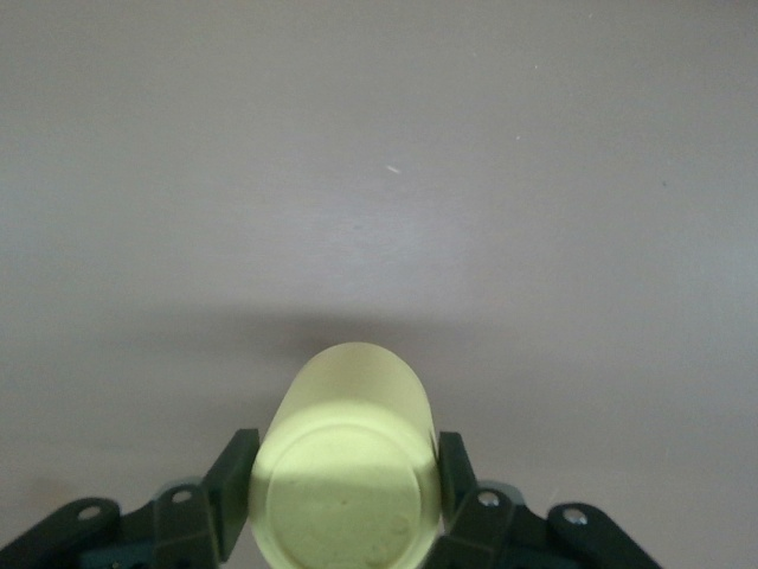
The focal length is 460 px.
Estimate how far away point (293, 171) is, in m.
0.319
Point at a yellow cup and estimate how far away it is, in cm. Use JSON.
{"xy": [346, 479], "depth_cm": 13.2}
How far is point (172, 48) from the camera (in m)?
0.313
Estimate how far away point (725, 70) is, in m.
0.339
